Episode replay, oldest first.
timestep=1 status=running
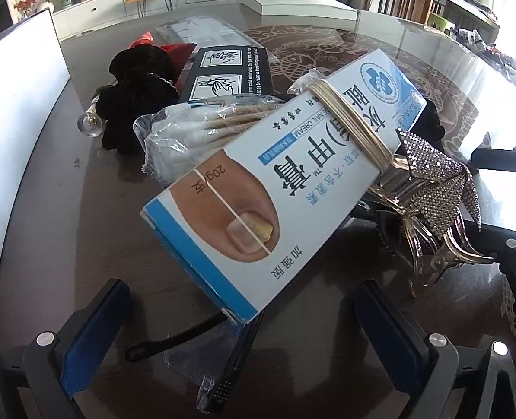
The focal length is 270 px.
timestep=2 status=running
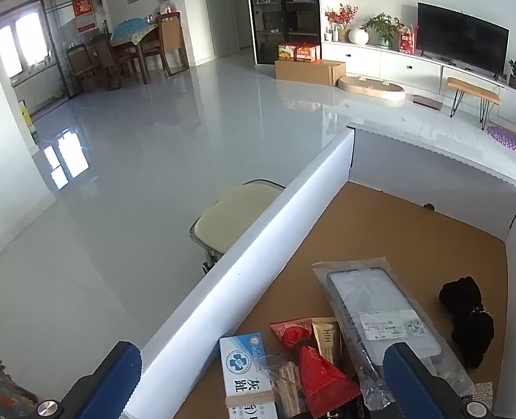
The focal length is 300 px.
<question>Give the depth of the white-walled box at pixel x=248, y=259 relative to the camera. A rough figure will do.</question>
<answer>approximately 27 cm</answer>
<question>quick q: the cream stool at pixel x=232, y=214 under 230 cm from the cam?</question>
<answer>yep</answer>
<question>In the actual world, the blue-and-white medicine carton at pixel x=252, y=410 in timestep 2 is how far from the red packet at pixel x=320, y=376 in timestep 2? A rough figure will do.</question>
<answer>approximately 7 cm</answer>
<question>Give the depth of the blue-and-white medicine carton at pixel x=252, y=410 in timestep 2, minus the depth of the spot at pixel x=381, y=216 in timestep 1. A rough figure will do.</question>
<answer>10 cm</answer>
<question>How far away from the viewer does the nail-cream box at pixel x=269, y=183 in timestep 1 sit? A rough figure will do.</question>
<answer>approximately 7 cm</answer>
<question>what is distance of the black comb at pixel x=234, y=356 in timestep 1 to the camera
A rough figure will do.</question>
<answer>approximately 7 cm</answer>
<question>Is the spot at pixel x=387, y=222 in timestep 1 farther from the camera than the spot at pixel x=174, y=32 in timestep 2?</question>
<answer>nope</answer>
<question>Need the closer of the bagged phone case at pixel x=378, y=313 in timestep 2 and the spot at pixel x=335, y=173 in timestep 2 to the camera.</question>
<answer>the bagged phone case at pixel x=378, y=313 in timestep 2</answer>
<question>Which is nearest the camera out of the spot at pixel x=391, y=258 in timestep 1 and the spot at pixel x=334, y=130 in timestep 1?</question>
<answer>the spot at pixel x=334, y=130 in timestep 1</answer>
